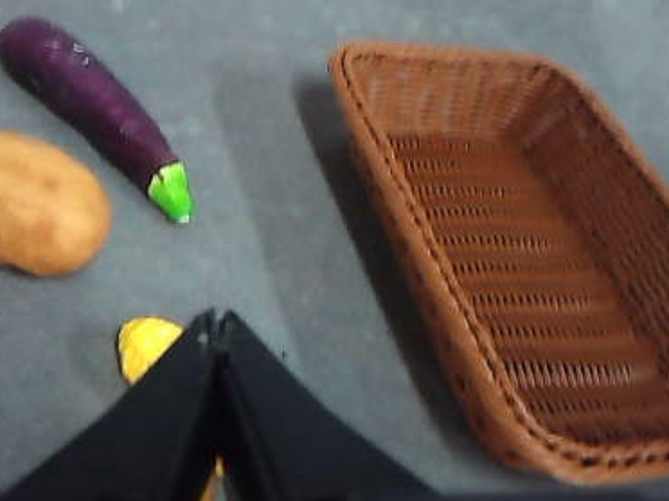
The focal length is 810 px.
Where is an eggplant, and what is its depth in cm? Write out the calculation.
Pixel: (45, 60)
Edge pixels: (85, 135), (127, 88)
Size in pixels = √((127 - 85)² + (135 - 88)²) = 63 px
Actual size ≈ 3.6 cm
Depth = focal length × actual size / size in pixels = 810 × 3.6 / 63 = 46.3 cm
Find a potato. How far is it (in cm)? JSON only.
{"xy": [13, 198], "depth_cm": 37.0}
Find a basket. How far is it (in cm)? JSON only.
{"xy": [608, 352], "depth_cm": 46.0}
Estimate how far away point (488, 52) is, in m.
0.545
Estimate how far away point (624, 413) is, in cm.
43.1
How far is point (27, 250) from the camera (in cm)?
37.7
